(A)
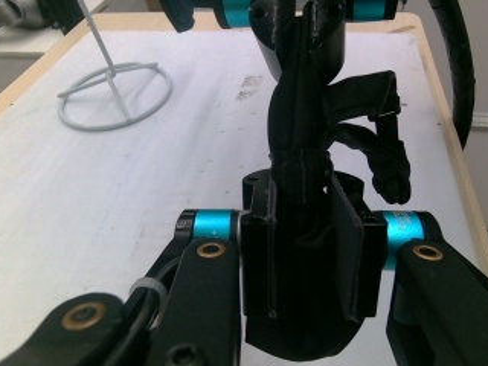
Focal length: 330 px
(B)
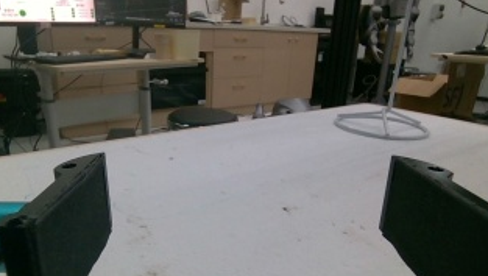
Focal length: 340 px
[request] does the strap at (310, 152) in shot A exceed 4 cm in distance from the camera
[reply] yep
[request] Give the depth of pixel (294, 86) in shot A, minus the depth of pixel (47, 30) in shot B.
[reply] -209.6 cm
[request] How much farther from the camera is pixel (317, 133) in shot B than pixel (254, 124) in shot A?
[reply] 15.1 cm
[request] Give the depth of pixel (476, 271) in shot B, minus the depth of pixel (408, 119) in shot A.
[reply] -26.6 cm
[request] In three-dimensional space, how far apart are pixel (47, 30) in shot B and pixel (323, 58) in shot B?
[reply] around 251.1 cm
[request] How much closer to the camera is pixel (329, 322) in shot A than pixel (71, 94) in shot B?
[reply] 190.8 cm
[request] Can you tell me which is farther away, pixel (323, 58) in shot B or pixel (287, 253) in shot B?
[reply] pixel (323, 58) in shot B
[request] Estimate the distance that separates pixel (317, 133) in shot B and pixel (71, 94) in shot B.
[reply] around 191.3 cm
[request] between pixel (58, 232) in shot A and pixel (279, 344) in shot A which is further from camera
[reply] pixel (58, 232) in shot A
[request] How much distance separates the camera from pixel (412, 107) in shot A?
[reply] around 34.5 cm
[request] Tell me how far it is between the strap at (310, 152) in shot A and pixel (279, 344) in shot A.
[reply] around 5.5 cm
